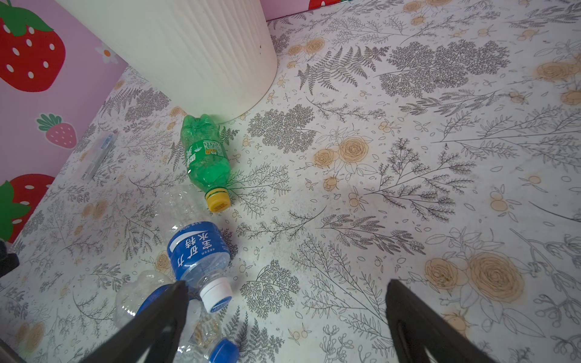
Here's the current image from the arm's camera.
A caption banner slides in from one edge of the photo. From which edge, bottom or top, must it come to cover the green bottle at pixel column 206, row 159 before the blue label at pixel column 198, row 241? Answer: Top.
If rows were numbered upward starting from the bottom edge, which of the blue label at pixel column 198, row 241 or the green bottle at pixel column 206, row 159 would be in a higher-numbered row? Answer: The green bottle.
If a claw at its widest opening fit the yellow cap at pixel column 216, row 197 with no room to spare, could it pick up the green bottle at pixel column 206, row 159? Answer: No.
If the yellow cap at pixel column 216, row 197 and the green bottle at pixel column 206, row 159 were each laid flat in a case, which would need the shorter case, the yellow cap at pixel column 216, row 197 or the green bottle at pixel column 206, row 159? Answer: The yellow cap.
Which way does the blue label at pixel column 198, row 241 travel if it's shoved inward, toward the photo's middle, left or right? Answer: Right.
